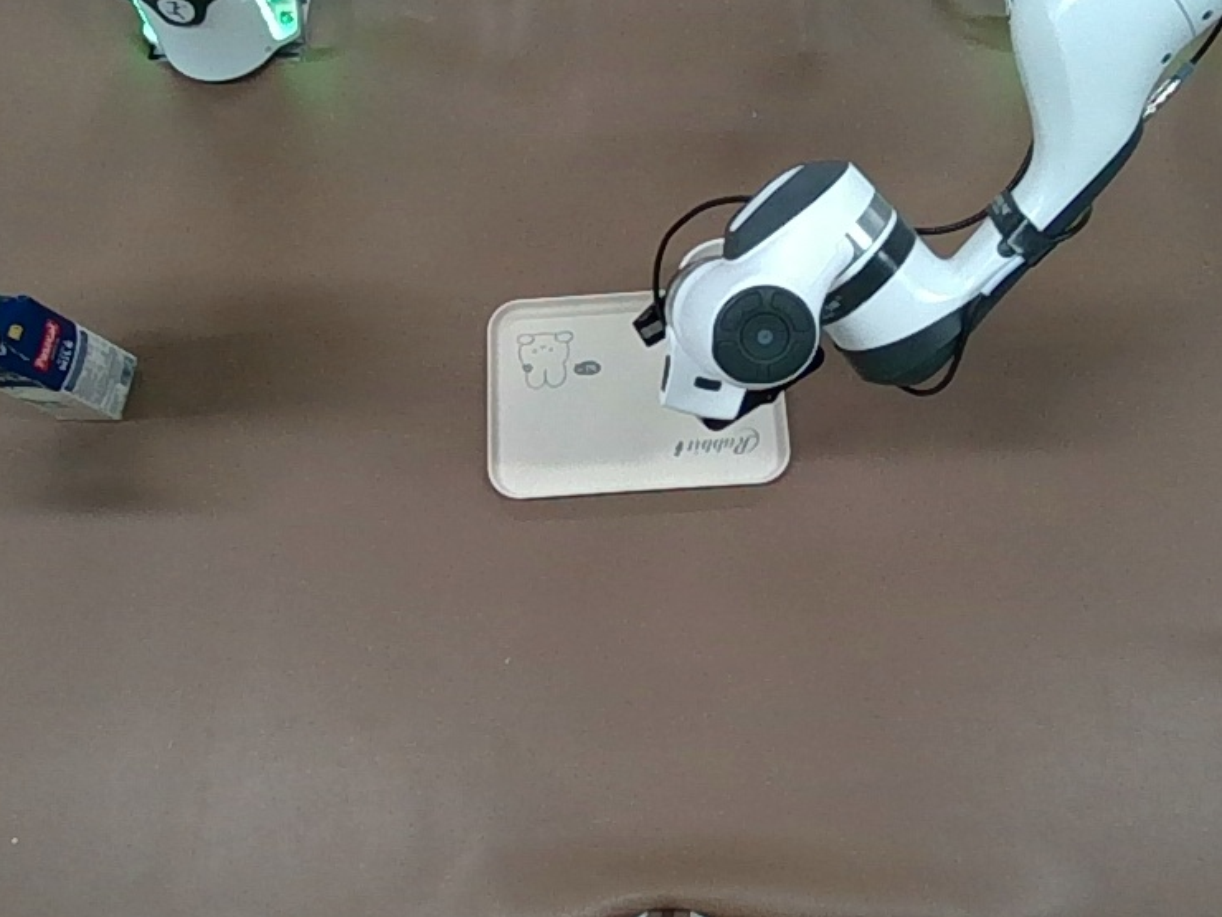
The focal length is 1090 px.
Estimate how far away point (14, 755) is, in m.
1.021
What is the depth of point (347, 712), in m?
1.033
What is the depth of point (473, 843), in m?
0.988
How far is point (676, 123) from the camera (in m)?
1.240
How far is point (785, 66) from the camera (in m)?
1.272
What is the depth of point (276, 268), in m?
1.199
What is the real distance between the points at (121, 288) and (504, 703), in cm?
62.4
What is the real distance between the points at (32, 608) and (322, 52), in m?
0.696
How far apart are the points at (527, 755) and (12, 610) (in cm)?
53.3
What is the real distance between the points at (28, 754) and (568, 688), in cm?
50.9
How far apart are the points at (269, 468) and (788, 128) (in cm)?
68.1
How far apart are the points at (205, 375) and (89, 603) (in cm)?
25.4
